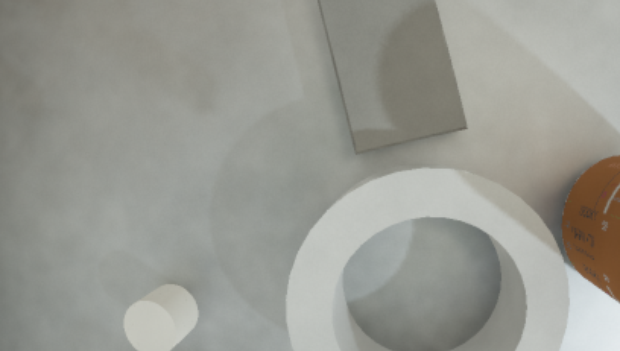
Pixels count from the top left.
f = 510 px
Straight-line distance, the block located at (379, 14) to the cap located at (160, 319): 16.4 centimetres.
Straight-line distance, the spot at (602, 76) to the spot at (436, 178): 10.9 centimetres.
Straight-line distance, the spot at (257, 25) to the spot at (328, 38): 4.6 centimetres.
